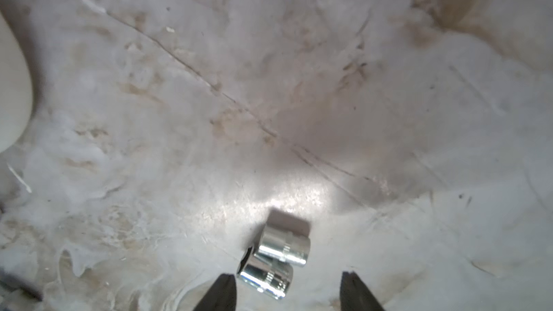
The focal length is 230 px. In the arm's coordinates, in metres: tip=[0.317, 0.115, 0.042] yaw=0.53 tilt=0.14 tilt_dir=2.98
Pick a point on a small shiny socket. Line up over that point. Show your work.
Small shiny socket: pixel (267, 274)
Going straight down, the gripper lands at: (295, 251)
Error right in the image ~ -0.013 m
Error up in the image ~ -0.013 m
Image right, in the arm's axes = (cos(yaw), sin(yaw)) = (cos(0.53), sin(0.53)) = (0.863, 0.506)
Image up, in the arm's axes = (-sin(yaw), cos(yaw)) = (-0.506, 0.863)
Move = error right * image right + error up * image up = -0.013 * (0.863, 0.506) + (-0.013) * (-0.506, 0.863) = (-0.005, -0.018) m
Goal = tip + move = (0.317, 0.115) + (-0.005, -0.018) = (0.312, 0.097) m
Distance to move = sqrt((-0.005)**2 + (-0.018)**2) = 0.019 m
Lined up already (within 0.02 m)? 0.019 < 0.02, so yes
